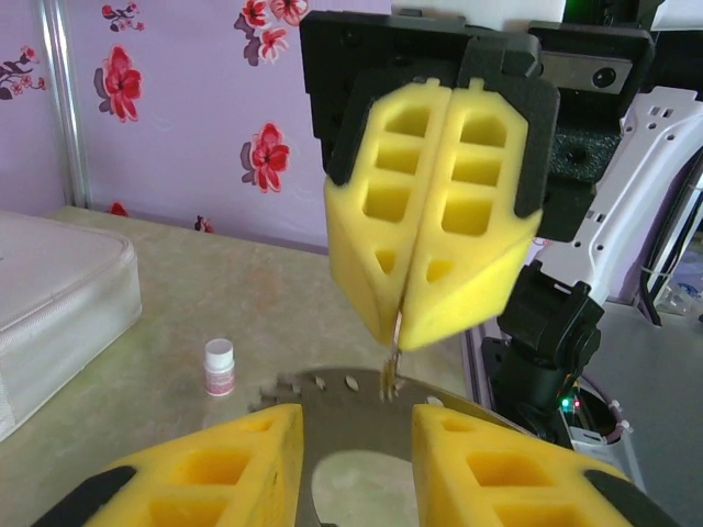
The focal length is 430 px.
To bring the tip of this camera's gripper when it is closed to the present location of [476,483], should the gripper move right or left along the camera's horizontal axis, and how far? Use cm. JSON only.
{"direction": "right", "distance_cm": 1.7}

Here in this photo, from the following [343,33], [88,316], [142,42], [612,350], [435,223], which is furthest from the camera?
[142,42]

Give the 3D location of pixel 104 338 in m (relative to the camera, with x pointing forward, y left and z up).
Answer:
(0.447, 0.258, -0.079)

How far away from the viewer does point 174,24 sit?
2.216 ft

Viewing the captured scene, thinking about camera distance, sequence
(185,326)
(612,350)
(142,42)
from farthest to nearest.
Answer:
1. (142,42)
2. (612,350)
3. (185,326)

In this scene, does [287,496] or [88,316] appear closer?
[287,496]

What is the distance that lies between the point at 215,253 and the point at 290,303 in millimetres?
182

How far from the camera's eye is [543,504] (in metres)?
0.058

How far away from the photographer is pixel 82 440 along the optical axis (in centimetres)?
35.5

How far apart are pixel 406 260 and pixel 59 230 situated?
51.5 cm

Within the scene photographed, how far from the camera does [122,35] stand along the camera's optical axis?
0.694m

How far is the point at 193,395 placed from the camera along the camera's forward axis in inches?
16.36

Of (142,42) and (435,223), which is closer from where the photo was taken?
(435,223)

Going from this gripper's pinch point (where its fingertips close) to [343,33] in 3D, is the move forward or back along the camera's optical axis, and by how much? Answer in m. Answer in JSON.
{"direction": "forward", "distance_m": 0.033}

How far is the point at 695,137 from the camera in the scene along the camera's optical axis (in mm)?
361

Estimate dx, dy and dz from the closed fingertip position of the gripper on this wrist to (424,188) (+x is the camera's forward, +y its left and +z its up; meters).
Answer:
(0.006, -0.016, 0.047)

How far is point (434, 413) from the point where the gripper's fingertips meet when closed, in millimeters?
19

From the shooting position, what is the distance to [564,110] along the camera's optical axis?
13.7 centimetres

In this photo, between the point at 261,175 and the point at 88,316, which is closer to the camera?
the point at 88,316

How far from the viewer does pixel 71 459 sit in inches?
13.34

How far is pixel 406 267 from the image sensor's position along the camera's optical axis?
0.095 meters

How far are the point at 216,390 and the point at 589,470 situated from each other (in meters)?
0.401

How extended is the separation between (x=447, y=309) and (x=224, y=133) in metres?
0.721

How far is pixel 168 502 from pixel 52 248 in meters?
0.483

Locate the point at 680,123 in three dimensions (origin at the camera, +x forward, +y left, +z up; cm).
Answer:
(35.9, -27.6, 11.7)

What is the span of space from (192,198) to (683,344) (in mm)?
837

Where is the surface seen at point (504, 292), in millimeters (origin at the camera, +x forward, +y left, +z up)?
(105, -37, -7)
